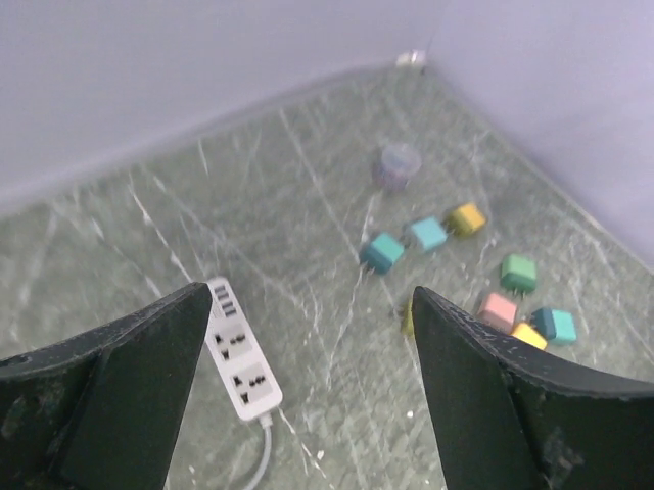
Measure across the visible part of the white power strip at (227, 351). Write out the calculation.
Real span ≈ 4.8 cm
Endpoints: (213, 359), (255, 339)
Span in the image = sqrt((255 - 213)^2 + (359 - 339)^2) = 47 px
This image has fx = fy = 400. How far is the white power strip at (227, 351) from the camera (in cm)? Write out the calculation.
Depth = focal length * real span / span in the image = 400 * 4.8 / 47 = 40.9 cm
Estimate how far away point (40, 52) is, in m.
0.399
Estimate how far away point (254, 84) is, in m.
0.622
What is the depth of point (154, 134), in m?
0.570
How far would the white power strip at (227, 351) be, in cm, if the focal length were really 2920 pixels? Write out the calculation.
Depth = focal length * real span / span in the image = 2920 * 4.8 / 47 = 298.2 cm
